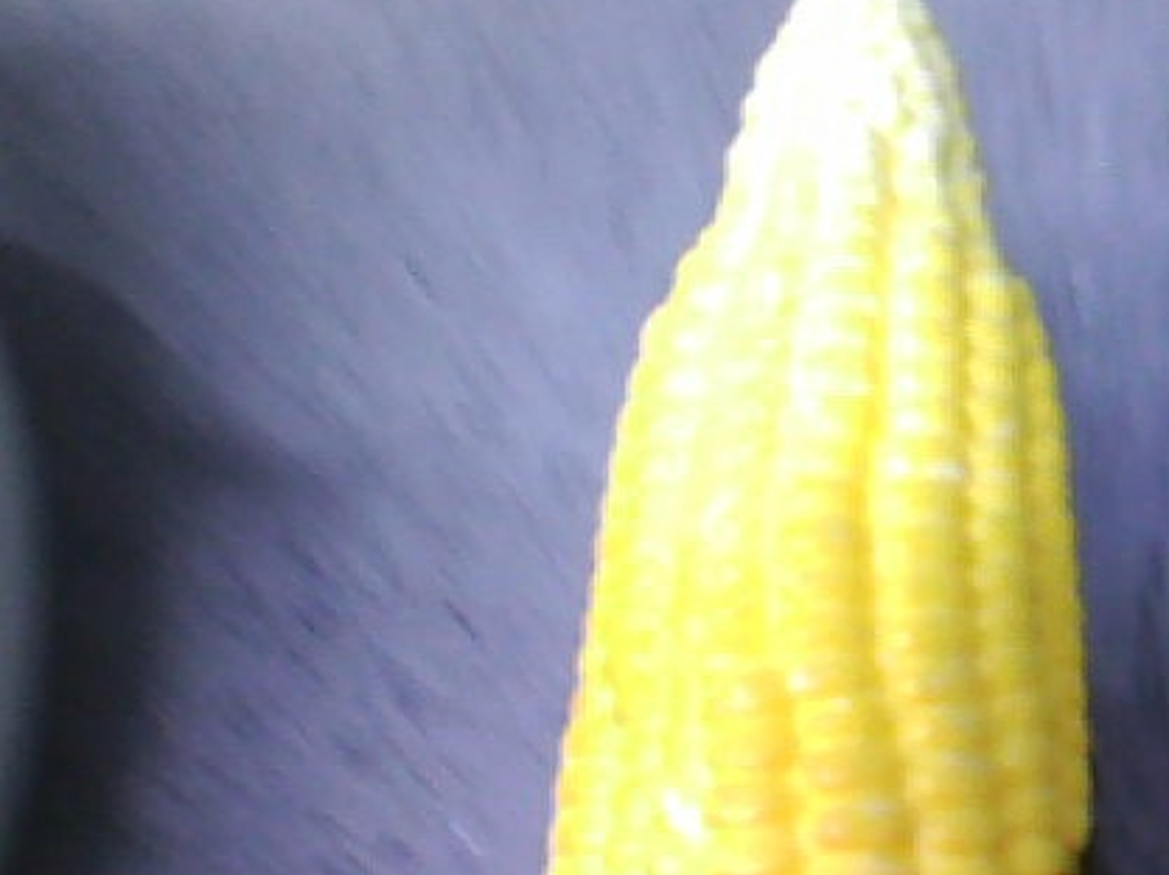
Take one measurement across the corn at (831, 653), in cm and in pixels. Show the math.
Actual span ≈ 4.4 cm
Edge pixels: (581, 653), (1080, 653)
Span in the image = 1080 - 581 = 499 px
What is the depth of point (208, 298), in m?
0.250
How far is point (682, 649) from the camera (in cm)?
10.9
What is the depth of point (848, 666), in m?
0.106
